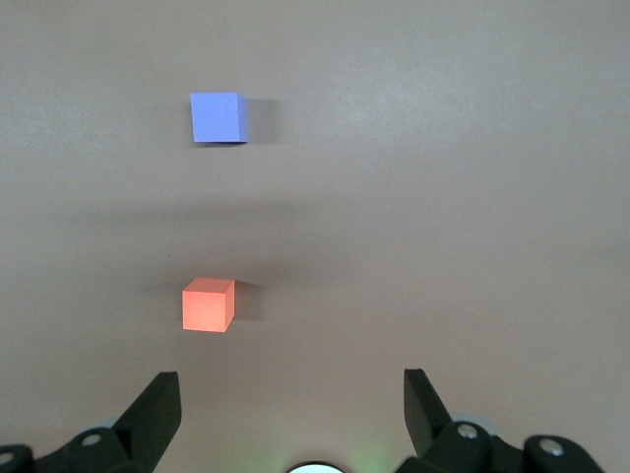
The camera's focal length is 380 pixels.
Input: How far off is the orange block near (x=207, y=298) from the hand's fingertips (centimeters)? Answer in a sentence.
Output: The gap from the gripper tips to the orange block near (x=207, y=298) is around 41.0 centimeters.
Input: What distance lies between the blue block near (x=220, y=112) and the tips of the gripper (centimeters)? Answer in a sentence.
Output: The gap from the gripper tips to the blue block near (x=220, y=112) is around 39.8 centimeters.
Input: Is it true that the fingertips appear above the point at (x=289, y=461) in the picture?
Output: Yes.
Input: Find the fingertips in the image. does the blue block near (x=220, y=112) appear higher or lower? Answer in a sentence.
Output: The blue block near (x=220, y=112) is higher in the image.
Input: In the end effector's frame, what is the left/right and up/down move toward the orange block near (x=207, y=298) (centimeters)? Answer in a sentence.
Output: To line the gripper up with the orange block near (x=207, y=298) in its own frame, it should move 14.4 centimeters left and 7.0 centimeters down.
